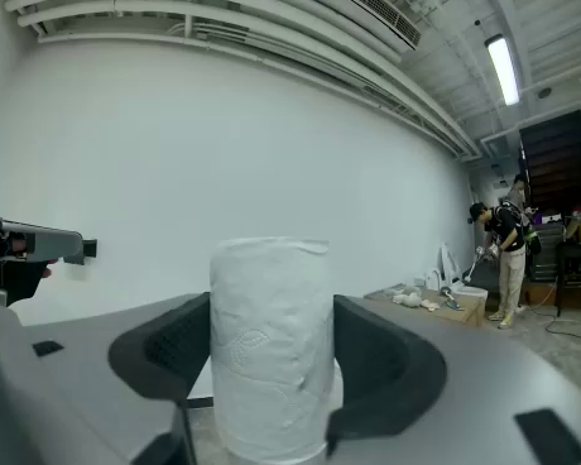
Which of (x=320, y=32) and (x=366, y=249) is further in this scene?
(x=366, y=249)

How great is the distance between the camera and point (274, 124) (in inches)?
46.98

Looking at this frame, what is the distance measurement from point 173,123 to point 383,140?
6.310 feet

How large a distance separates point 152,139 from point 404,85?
6.817 ft

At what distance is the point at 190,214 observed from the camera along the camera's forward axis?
973mm

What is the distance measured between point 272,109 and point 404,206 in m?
1.648

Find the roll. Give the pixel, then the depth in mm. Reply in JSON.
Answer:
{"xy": [270, 348], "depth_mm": 82}

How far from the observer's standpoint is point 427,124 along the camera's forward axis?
199.9 centimetres

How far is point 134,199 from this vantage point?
0.831 meters

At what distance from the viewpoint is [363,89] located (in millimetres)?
1523

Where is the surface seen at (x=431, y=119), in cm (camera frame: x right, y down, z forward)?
(172.1, -127.6, 174.1)

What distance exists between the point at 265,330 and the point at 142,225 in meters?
1.098

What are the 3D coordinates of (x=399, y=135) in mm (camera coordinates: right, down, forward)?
(1325, -1104, 1915)

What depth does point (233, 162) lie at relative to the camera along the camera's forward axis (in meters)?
1.072

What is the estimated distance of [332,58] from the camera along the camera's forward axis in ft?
3.478

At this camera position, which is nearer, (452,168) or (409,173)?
(409,173)

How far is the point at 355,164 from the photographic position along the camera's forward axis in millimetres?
1534

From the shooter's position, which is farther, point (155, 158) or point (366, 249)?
point (366, 249)
